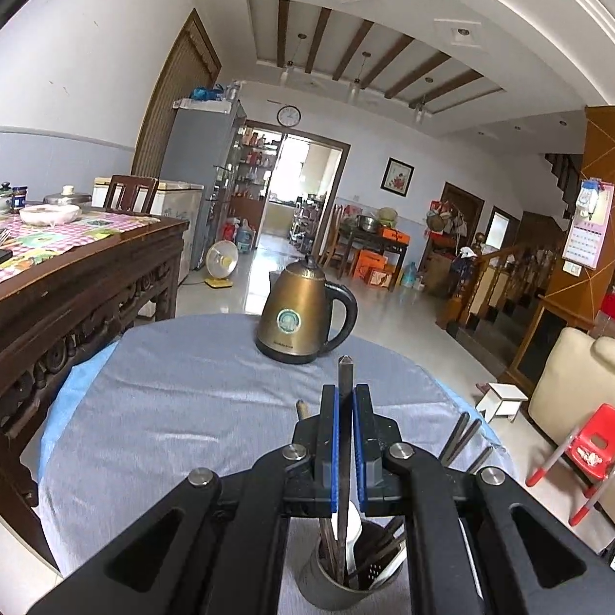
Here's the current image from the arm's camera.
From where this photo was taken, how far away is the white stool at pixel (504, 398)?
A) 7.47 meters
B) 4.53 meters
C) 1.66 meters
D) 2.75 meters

C

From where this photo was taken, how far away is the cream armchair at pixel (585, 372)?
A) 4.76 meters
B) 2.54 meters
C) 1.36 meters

C

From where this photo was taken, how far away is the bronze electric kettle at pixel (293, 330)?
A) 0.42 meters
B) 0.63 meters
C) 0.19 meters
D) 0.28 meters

B

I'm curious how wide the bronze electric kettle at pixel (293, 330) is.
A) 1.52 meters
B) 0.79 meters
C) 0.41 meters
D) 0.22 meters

D

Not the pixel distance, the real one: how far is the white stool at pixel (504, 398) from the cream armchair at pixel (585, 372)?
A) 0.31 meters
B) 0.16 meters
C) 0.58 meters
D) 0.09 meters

C

